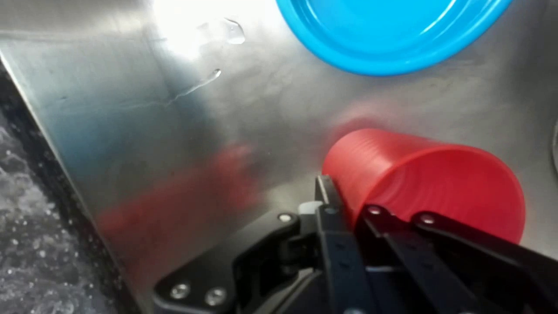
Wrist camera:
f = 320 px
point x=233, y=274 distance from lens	3.6 inches
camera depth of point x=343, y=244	3.9 inches
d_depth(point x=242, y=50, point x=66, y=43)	2.7 inches
